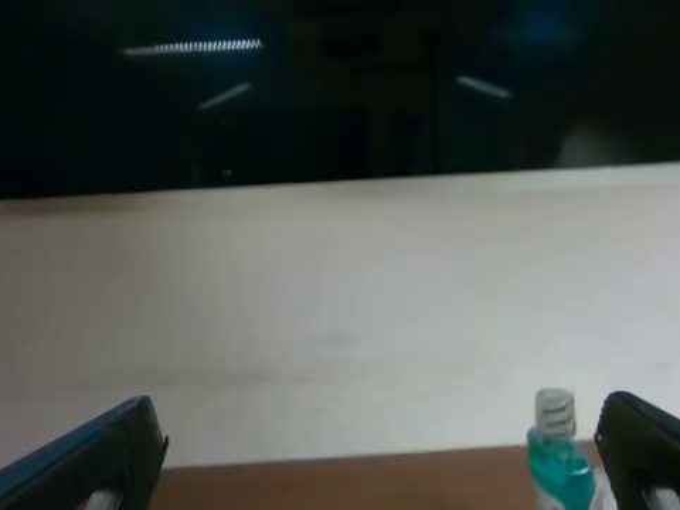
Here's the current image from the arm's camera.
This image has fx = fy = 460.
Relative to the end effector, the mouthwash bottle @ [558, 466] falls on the right.
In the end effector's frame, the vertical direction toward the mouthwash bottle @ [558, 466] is down.
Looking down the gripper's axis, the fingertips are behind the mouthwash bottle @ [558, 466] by 188 millimetres.
